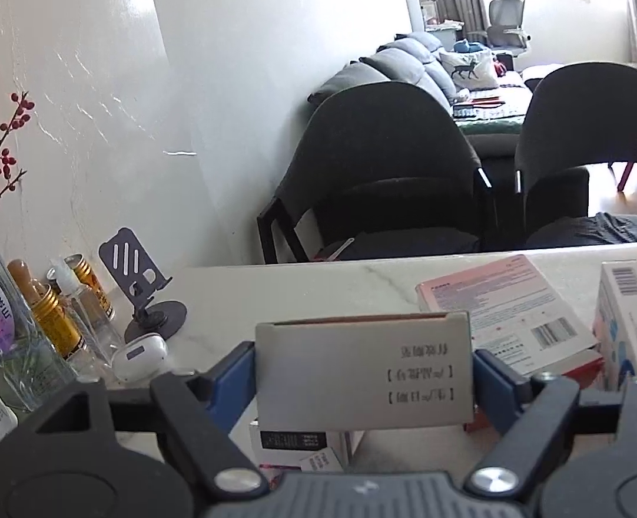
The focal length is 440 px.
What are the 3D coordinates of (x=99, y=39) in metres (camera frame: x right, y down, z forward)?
(-0.357, -0.340, 0.571)

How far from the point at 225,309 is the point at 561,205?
3.045ft

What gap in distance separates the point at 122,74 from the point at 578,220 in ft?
3.529

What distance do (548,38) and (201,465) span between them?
480.8 centimetres

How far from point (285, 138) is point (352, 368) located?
1.131 m

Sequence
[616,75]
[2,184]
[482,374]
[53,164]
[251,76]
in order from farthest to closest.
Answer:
[251,76] → [616,75] → [53,164] → [2,184] → [482,374]

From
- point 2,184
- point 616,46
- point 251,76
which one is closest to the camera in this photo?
point 2,184

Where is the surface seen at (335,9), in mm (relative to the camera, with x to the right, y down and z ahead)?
(48, -1036, 1624)

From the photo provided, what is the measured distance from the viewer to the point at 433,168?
103.9 cm

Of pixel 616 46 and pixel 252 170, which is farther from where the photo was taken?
pixel 616 46

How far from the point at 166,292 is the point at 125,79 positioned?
14.38 inches

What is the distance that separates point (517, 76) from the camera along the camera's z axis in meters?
2.798

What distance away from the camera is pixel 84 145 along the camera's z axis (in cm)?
57.1

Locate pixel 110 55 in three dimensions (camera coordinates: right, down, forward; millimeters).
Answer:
(-346, -323, 601)

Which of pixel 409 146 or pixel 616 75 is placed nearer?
pixel 616 75

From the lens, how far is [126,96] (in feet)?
2.119

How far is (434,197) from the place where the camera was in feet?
3.642

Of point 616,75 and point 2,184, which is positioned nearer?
point 2,184

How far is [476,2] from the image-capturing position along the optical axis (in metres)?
3.680

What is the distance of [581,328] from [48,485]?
12.29 inches

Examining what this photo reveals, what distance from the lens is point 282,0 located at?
117.5 cm

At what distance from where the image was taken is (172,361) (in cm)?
44.2

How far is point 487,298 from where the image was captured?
32.9 centimetres
